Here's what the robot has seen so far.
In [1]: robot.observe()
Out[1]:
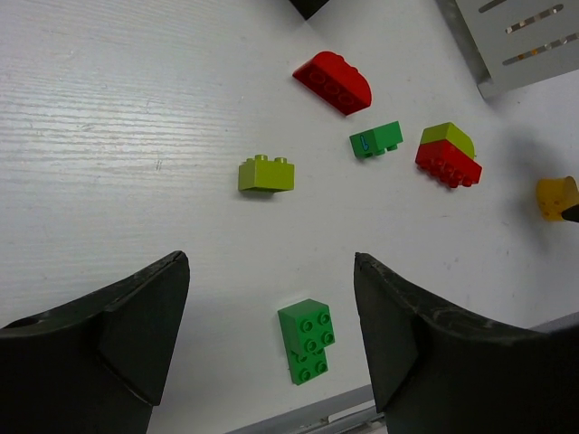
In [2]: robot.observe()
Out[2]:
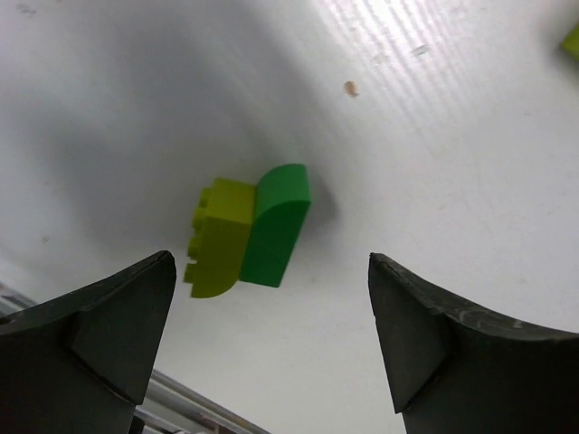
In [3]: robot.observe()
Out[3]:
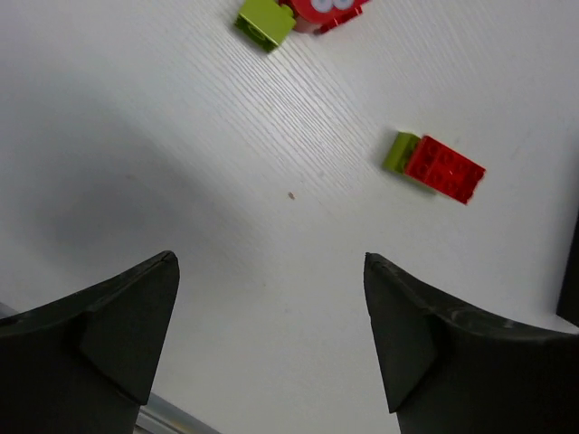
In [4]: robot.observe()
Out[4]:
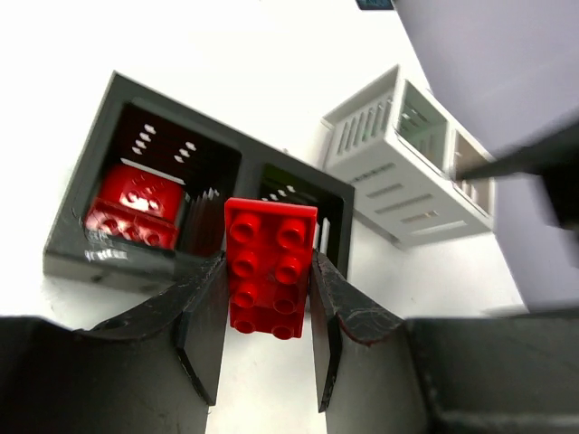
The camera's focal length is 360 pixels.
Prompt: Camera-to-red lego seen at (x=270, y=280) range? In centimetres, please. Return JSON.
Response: {"answer_cm": 13.6}

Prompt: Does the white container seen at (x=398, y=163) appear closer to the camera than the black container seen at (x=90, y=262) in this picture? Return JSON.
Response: {"answer": false}

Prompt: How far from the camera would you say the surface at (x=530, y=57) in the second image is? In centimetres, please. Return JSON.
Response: {"answer_cm": 13.9}

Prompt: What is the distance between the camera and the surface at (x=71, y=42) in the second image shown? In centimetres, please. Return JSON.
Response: {"answer_cm": 13.1}

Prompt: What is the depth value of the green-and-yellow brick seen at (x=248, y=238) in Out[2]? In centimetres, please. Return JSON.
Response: {"answer_cm": 14.5}

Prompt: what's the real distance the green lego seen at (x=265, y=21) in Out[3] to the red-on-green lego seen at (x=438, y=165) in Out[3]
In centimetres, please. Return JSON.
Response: {"answer_cm": 16.0}

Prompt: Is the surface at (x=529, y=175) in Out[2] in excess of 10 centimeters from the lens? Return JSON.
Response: {"answer": true}

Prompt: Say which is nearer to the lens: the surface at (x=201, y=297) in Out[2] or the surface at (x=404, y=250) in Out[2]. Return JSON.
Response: {"answer": "surface at (x=201, y=297) in Out[2]"}

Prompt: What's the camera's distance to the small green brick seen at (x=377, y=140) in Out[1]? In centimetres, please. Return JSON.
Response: {"answer_cm": 30.1}

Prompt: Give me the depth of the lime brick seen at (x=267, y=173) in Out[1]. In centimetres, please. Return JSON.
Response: {"answer_cm": 25.2}

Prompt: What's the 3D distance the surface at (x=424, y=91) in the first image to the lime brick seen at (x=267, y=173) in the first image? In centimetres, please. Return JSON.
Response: {"answer_cm": 22.8}

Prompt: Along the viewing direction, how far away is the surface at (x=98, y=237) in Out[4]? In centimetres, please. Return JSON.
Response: {"answer_cm": 17.6}

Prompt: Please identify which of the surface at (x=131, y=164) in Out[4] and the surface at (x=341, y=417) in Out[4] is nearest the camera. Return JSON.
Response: {"answer": "surface at (x=341, y=417) in Out[4]"}

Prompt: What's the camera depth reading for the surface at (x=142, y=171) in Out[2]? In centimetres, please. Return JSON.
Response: {"answer_cm": 16.2}

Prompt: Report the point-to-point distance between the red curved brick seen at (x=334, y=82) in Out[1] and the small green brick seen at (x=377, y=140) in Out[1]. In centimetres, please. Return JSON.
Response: {"answer_cm": 5.9}

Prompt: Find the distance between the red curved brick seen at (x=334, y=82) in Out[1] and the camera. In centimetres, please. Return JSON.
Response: {"answer_cm": 28.6}

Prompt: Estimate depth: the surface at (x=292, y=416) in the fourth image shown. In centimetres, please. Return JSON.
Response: {"answer_cm": 35.7}

